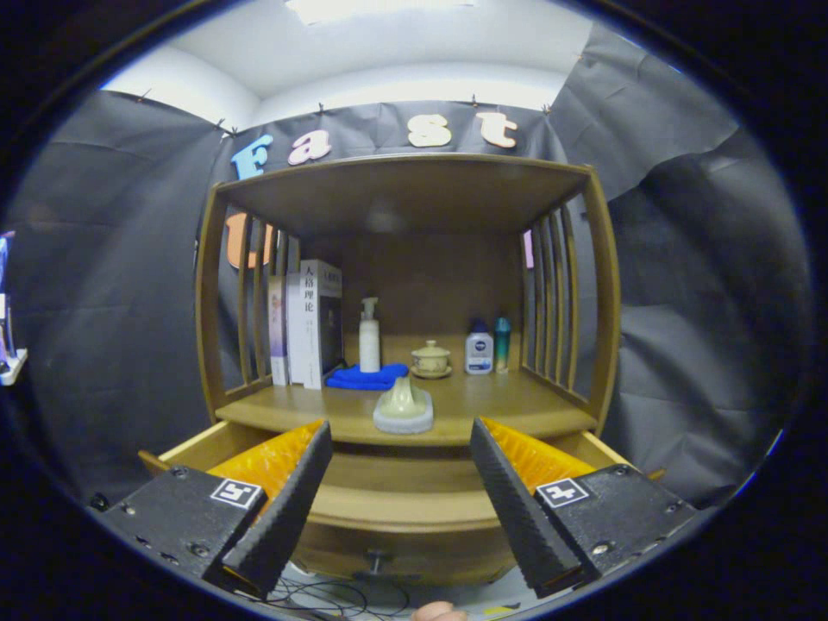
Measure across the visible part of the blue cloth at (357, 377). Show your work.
Real size ≈ 14.9 cm
Edge pixels: (326, 379), (404, 376)
Size in pixels = √((404 − 326)² + (379 − 376)²) = 78 px
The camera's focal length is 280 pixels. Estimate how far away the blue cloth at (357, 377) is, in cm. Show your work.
Distance = focal length × real size ÷ size in pixels = 280 × 14.9 ÷ 78 = 53.5 cm
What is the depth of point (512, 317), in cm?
59.4
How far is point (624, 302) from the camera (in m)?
0.744
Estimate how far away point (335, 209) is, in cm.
45.0
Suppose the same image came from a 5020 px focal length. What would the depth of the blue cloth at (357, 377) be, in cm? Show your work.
Distance = focal length × real size ÷ size in pixels = 5020 × 14.9 ÷ 78 = 958.9 cm
